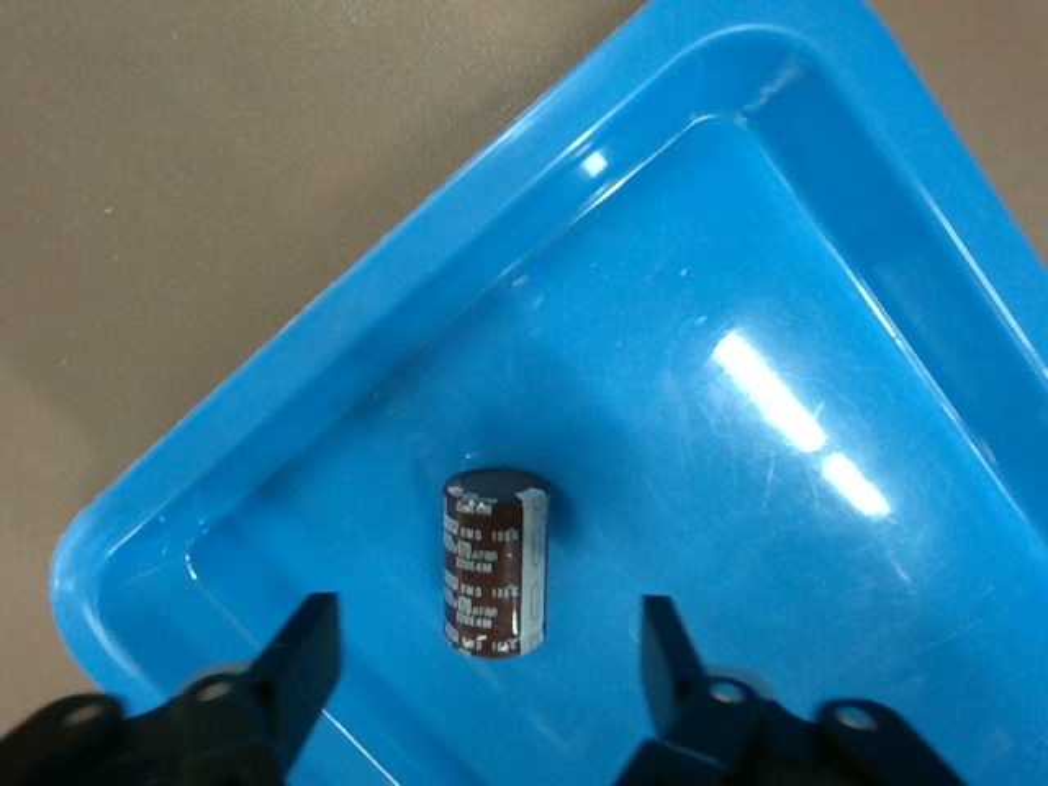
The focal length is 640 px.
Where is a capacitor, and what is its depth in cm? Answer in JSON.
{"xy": [493, 562], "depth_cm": 16.1}
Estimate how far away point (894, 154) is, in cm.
13.9
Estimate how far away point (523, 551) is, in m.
0.162
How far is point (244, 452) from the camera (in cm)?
16.6
